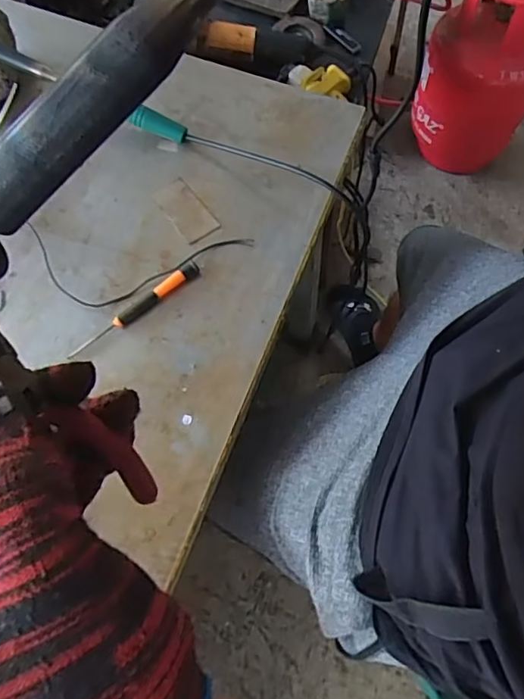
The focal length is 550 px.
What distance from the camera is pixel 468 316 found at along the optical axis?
1.770 ft

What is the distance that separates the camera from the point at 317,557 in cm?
51.0

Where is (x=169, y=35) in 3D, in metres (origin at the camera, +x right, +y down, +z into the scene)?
(-0.032, -0.105, 0.176)

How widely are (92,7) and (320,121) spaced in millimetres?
1256

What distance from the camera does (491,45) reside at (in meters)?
1.112

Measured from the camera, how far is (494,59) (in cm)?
110.7

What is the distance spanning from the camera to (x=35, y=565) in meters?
0.199

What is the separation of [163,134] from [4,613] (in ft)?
1.767

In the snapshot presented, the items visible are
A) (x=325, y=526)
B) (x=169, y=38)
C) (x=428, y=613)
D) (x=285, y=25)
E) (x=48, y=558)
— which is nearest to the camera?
(x=169, y=38)

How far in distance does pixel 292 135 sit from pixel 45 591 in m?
0.559

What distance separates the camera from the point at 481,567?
15.15 inches

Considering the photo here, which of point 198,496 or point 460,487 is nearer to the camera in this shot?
point 460,487

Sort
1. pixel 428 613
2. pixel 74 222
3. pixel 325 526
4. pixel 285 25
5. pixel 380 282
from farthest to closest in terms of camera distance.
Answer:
1. pixel 380 282
2. pixel 285 25
3. pixel 74 222
4. pixel 325 526
5. pixel 428 613

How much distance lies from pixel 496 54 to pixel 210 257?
0.965 metres

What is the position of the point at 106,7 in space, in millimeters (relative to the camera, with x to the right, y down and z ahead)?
(-454, -985, 1523)

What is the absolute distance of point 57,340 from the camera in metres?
0.573

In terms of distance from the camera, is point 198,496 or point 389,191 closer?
point 198,496

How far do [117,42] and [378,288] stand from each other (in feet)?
4.044

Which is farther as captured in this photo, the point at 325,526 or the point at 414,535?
the point at 325,526

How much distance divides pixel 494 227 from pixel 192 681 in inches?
56.06

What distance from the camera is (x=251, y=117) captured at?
0.651 metres

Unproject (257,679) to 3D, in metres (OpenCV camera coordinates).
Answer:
(0.006, 0.588, 1.166)

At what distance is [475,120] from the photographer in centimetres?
126.0
